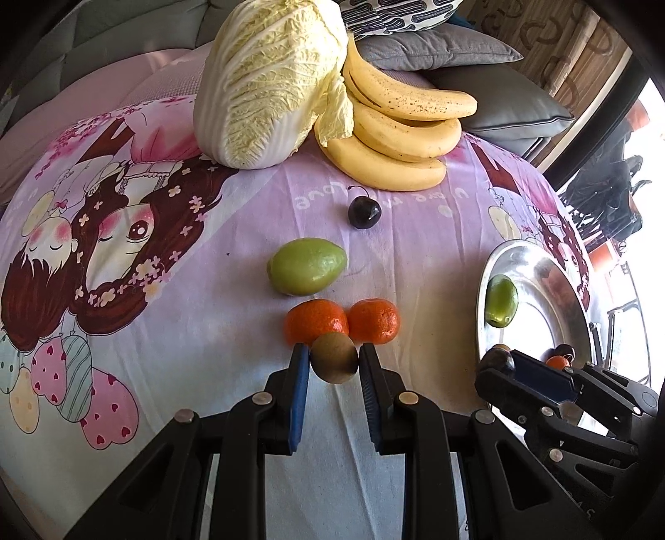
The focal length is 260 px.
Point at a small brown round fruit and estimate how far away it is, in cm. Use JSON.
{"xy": [333, 355], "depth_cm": 11.8}
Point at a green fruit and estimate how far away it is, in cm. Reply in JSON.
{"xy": [306, 265], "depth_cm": 16.0}
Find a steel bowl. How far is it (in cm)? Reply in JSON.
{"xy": [530, 271], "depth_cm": 23.8}
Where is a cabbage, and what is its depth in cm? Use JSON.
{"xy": [271, 77], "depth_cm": 12.2}
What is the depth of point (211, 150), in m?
0.185
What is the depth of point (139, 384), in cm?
13.1
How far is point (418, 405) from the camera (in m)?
0.075
